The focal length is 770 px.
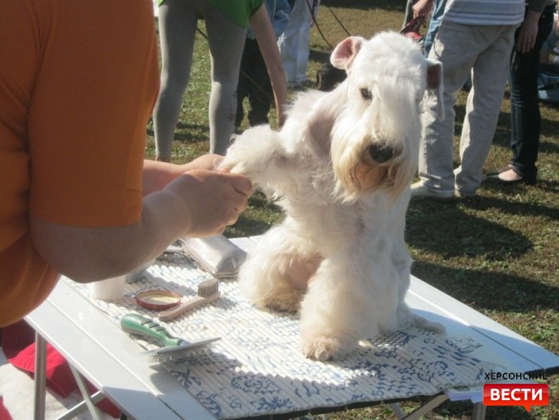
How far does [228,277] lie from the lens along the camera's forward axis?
2730 mm

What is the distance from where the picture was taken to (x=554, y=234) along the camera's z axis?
200 inches

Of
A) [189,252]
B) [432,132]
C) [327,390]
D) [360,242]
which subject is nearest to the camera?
[327,390]

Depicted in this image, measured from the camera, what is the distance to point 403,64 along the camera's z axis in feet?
7.52

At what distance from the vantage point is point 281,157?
7.97 feet

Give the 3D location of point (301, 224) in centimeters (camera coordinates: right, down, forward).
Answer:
(7, 5, 247)

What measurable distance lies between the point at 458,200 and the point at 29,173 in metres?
4.77

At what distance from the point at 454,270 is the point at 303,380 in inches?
100

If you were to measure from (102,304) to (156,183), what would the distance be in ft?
2.34

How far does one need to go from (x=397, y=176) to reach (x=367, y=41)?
0.48 m

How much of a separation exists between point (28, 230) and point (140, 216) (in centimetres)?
16

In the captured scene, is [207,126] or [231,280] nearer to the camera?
[231,280]

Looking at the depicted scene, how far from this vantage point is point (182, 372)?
1985mm

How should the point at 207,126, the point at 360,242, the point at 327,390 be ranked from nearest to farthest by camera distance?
the point at 327,390 → the point at 360,242 → the point at 207,126

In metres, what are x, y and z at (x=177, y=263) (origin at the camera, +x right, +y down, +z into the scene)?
(-0.37, 0.19, 2.78)

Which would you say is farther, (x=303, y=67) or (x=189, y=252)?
(x=303, y=67)

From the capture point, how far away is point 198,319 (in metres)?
2.33

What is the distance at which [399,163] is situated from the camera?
217cm

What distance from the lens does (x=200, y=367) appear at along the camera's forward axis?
2.03 m

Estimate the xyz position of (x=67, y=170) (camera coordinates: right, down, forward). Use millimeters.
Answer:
(-270, -50, 978)

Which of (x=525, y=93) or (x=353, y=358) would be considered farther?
(x=525, y=93)

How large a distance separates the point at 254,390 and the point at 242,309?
0.55m

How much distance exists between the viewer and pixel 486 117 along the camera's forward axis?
535 centimetres
